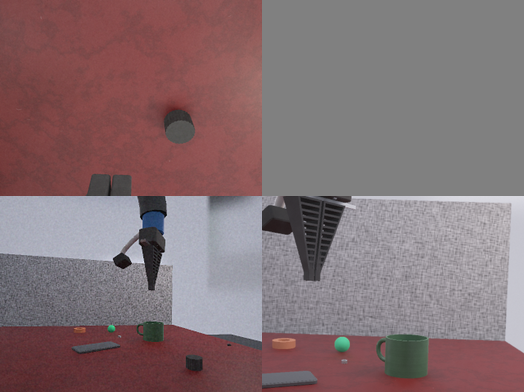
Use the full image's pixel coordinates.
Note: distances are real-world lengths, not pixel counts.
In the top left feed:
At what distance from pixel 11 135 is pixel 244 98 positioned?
14.45 inches

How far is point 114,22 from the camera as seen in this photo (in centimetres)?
25.5

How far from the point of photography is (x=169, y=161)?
0.357 meters

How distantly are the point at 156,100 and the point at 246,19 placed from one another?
14.8 cm

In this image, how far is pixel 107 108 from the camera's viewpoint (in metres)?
0.313

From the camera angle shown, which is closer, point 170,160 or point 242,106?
point 242,106

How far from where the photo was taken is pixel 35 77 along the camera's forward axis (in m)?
0.296

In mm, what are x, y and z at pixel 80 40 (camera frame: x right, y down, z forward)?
(-65, -73, 268)

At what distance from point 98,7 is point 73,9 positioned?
31 mm

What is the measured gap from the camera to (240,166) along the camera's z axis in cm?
35.2

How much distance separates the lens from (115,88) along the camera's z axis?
297 mm

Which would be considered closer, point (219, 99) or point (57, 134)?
point (219, 99)

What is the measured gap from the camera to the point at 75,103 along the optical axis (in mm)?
313

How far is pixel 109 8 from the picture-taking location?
0.248 meters

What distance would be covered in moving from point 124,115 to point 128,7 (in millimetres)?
151

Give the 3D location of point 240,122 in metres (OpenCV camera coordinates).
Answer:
(0.163, 0.036, 0.311)

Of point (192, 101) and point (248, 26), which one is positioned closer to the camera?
point (248, 26)

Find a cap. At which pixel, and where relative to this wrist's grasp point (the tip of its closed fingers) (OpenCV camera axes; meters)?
(179,126), offset (0.076, -0.001, 0.186)
